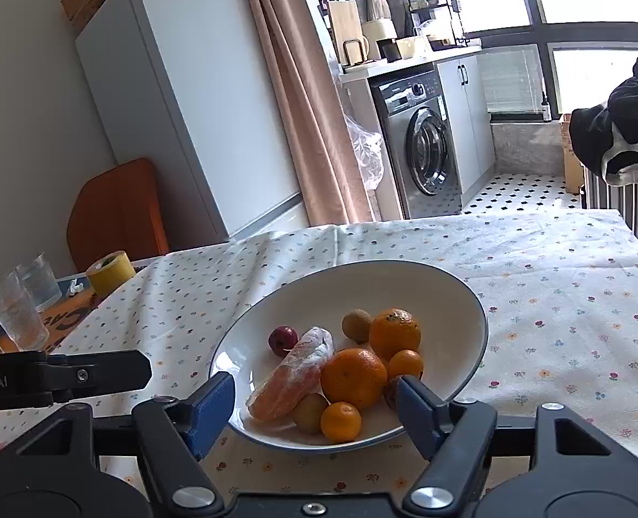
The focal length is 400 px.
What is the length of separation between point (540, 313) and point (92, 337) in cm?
53.1

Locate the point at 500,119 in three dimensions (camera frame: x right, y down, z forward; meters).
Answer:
(1.278, -1.002, 2.547)

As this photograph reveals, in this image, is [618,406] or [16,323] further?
[16,323]

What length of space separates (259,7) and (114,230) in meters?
0.87

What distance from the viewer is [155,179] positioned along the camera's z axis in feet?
4.05

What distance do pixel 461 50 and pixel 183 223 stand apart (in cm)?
192.2

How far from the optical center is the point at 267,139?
1.25 metres

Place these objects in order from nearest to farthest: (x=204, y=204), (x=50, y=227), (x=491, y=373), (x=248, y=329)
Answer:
(x=491, y=373)
(x=248, y=329)
(x=204, y=204)
(x=50, y=227)

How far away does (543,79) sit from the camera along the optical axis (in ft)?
7.37

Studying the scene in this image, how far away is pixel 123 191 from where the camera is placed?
47.38 inches

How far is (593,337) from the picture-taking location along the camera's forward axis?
254mm

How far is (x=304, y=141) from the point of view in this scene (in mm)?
1308

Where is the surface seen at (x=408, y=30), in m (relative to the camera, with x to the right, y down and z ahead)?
(0.636, -1.636, 2.509)

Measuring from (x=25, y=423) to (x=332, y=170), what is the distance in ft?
3.85

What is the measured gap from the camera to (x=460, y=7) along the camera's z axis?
7.313 feet

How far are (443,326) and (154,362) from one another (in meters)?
0.28

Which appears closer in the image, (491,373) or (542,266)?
(491,373)

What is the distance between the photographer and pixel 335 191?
4.458 feet

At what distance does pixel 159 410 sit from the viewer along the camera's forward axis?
0.09 metres

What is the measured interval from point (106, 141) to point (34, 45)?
0.51 m

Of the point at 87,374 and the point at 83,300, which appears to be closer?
the point at 87,374

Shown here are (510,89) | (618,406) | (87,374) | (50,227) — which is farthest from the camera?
(510,89)

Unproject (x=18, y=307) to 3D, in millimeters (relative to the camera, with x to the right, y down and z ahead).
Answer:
(-458, 67, 492)
